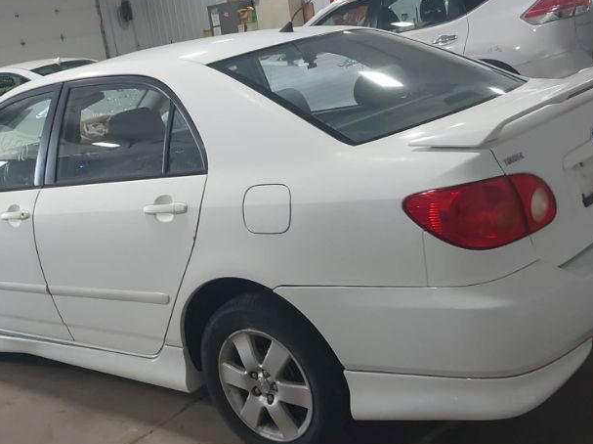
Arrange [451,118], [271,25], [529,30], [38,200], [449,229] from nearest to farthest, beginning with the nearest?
[449,229] → [451,118] → [38,200] → [529,30] → [271,25]

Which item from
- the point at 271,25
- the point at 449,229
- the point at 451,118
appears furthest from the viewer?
the point at 271,25

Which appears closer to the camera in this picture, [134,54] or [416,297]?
[416,297]

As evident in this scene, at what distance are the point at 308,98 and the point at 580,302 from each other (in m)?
1.13

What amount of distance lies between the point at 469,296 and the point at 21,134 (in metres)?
2.27

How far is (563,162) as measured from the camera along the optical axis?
2.49 meters

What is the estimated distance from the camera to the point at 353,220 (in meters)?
2.38

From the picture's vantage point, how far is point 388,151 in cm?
244

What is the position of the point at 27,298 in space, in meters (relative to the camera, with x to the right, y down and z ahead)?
(-1.20, 0.34, 3.53)

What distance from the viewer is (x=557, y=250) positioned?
241cm

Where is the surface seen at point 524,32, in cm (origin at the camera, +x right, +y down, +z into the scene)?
(191, -160, 705)

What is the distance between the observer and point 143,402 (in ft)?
11.6

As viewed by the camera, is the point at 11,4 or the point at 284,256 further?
the point at 11,4

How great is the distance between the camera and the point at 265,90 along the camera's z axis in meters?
2.82

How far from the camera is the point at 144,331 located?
3.10m

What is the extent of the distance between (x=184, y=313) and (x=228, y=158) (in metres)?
0.61

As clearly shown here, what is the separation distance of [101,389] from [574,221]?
2.27 metres

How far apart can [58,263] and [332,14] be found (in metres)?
5.72

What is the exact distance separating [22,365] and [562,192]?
292cm

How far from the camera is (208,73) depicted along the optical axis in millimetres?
2905

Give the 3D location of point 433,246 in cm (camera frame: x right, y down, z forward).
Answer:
(38, 7, 228)

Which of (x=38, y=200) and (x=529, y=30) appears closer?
(x=38, y=200)

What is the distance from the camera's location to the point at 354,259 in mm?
2401
